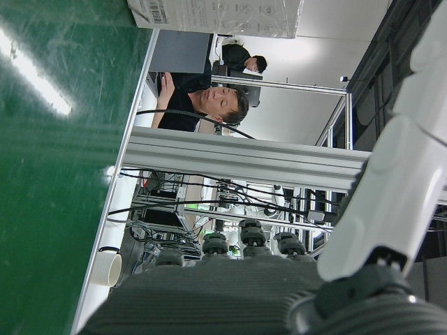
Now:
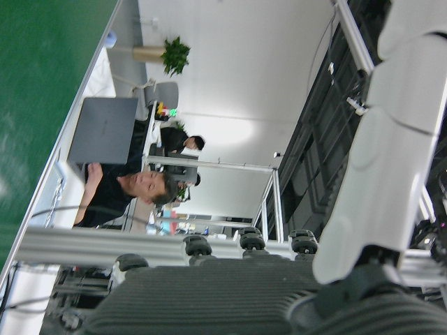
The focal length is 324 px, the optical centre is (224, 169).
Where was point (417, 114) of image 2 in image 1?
moved
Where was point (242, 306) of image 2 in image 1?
on the gripper
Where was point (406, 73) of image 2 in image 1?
moved
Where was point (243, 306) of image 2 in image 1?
on the gripper
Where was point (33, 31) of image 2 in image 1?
out of view
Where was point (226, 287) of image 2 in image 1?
on the gripper
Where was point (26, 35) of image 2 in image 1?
out of view
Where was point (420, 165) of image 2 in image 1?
moved
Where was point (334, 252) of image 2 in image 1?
on the gripper
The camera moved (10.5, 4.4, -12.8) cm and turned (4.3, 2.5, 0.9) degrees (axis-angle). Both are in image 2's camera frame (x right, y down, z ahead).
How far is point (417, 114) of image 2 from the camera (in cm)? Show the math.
Match in image 1: it moved, so can't triangulate
Depth ~ 7.2 cm
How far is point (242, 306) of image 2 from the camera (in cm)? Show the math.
Match in image 1: it moves with the camera, so can't triangulate
Depth ~ 7.8 cm
